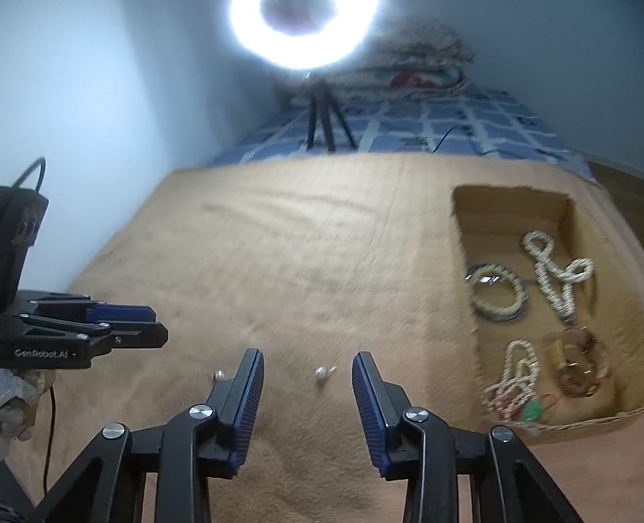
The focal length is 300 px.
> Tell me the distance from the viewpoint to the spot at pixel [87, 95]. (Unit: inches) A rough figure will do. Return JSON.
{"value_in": 16}
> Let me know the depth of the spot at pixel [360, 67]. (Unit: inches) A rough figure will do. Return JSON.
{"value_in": 36}
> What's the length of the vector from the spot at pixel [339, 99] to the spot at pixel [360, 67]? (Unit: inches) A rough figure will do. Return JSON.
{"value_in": 6}
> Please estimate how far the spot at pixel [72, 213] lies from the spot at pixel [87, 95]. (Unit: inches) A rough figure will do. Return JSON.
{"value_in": 10}
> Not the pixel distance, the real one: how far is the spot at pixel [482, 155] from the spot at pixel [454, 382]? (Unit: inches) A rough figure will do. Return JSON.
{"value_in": 19}
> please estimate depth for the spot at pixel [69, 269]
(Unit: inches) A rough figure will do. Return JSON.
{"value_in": 17}
